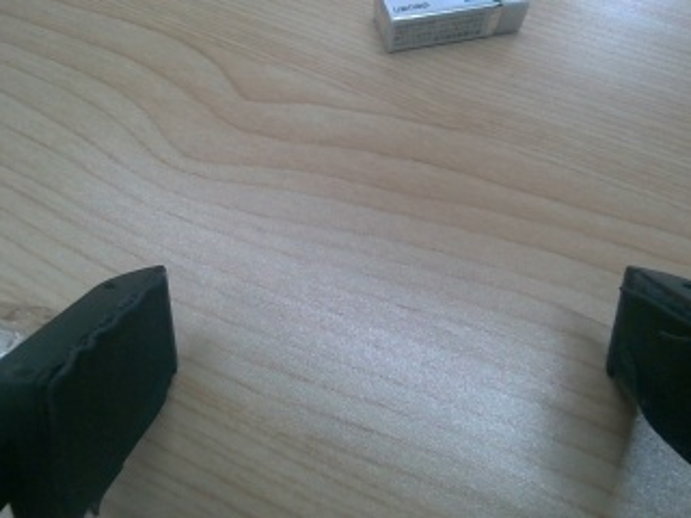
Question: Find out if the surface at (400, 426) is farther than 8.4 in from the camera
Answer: No.

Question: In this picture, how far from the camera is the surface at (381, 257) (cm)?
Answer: 11

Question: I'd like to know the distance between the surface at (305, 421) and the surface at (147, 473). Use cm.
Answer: 3

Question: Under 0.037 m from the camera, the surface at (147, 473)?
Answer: No.

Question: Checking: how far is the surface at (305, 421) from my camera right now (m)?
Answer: 0.09

